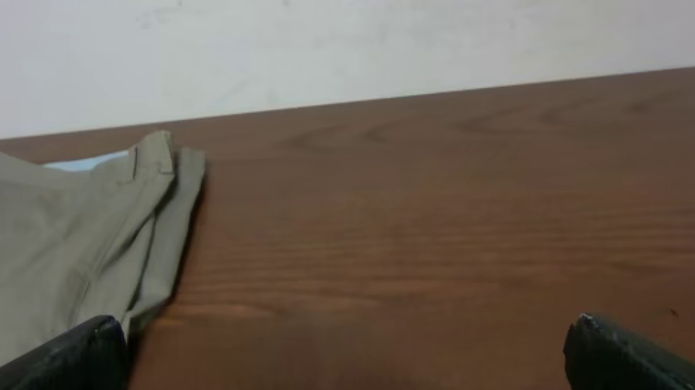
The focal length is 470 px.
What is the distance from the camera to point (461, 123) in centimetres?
53.4

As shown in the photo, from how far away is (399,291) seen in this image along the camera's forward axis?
33.2cm

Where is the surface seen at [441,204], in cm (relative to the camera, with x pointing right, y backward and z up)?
(8.2, -41.1, -0.8)

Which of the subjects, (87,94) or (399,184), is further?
(87,94)

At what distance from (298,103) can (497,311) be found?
0.387 meters

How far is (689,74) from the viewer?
0.595 metres

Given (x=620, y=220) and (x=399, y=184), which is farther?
(x=399, y=184)

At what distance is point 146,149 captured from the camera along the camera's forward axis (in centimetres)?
45.3

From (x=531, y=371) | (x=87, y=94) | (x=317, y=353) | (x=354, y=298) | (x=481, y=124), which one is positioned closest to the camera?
(x=531, y=371)

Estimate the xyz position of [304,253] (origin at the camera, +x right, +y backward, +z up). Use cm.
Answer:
(-3.4, -37.2, -4.6)

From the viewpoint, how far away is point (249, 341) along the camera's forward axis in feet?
1.002

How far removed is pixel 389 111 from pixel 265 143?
15.8cm

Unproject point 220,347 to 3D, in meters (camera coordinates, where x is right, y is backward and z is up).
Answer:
(-0.081, -0.304, -0.097)

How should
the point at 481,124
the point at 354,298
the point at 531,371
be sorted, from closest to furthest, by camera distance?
the point at 531,371 < the point at 354,298 < the point at 481,124

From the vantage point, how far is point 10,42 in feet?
1.781

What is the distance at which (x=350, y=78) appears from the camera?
1.925 ft

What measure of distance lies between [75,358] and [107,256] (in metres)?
0.291

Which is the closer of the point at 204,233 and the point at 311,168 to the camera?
the point at 204,233

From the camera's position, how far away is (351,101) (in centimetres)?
60.5

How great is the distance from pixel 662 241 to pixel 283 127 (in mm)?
395

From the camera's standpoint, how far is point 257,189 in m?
0.455

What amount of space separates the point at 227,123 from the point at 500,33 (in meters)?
0.357

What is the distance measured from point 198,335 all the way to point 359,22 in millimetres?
395
